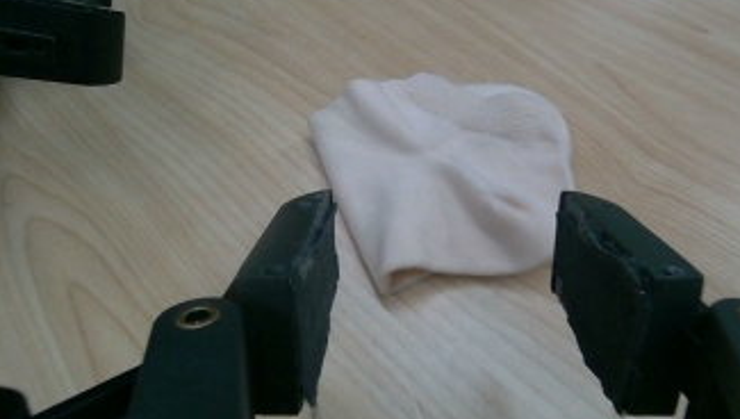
the point at 711,244 vs the point at 313,237 closest: the point at 313,237
more distant of the point at 629,222 / the point at 376,210: the point at 376,210
the sock seen at 449,178 depth estimate: 173 mm
estimated depth of the point at 176,101: 231 mm
est. distance the sock seen at 449,178 to the point at 372,333: 59 mm
the point at 372,333 distance to camera: 162 mm
depth to the point at 716,199: 176 mm
